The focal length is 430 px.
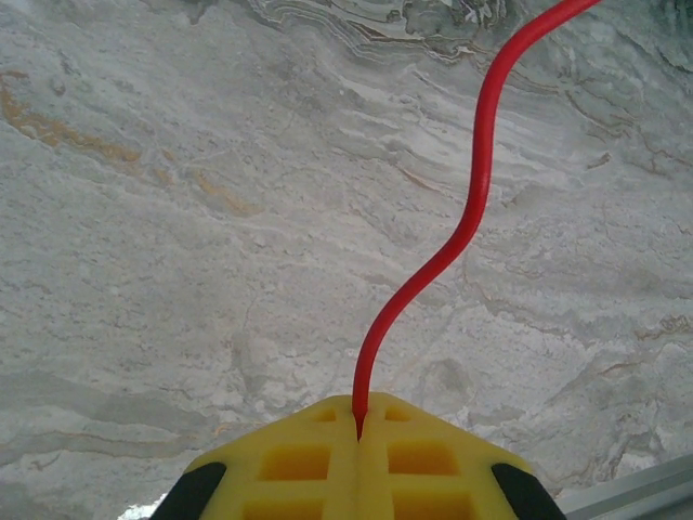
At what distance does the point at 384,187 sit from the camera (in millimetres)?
215

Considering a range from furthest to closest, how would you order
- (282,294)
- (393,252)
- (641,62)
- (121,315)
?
1. (641,62)
2. (393,252)
3. (282,294)
4. (121,315)

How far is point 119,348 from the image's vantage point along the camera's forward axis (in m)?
0.166

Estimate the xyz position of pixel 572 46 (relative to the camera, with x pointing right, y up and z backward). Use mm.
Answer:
(143, 139, -273)

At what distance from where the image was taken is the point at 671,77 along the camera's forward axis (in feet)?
1.007

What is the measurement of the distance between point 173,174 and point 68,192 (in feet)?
0.129

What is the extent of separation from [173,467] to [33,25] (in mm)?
183

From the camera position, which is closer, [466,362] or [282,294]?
[282,294]

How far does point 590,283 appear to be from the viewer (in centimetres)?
26.0

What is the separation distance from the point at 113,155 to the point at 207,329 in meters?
0.081

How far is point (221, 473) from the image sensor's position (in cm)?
6.1

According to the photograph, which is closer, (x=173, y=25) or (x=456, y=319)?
(x=173, y=25)

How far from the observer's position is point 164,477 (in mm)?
167

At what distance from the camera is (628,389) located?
10.36 inches

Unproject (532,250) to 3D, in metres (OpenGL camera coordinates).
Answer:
(0.104, 0.006, -0.245)

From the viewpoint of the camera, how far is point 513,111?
250 millimetres

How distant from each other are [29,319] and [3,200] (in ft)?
0.148

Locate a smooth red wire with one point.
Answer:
(476, 195)
